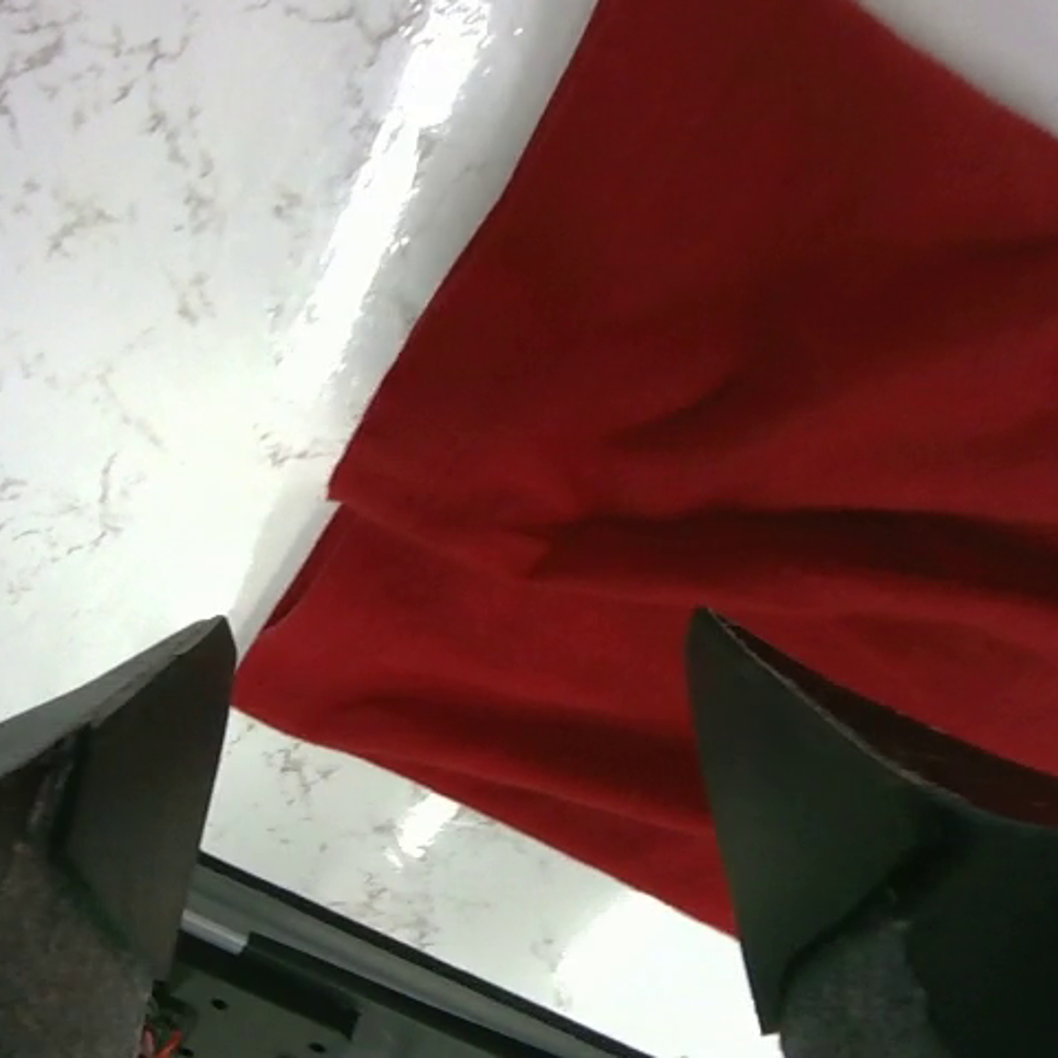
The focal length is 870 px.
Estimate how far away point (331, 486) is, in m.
0.202
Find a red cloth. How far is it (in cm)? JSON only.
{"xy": [787, 351], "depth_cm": 17.6}
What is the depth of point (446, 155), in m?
0.171
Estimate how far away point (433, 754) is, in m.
0.238
